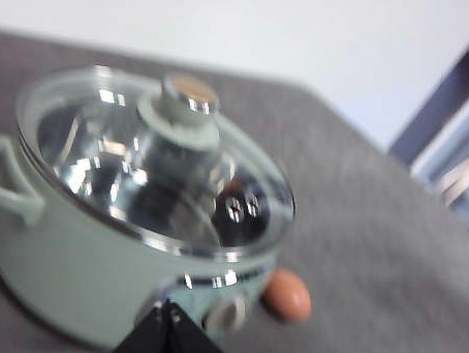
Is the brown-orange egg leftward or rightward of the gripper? Right.
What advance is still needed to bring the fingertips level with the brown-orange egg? Roughly 31.5 cm.
